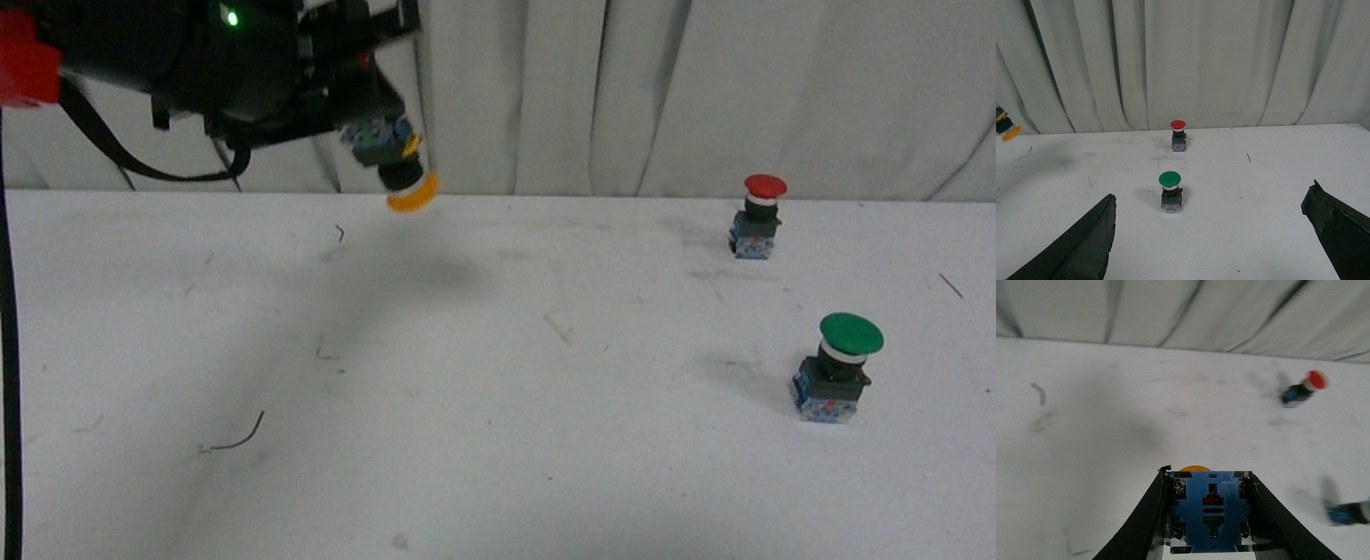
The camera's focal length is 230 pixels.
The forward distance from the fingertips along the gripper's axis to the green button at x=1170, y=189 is two hundred twenty-five millimetres.
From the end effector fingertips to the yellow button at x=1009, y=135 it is four hundred forty-eight millimetres.
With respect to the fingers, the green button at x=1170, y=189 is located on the left.
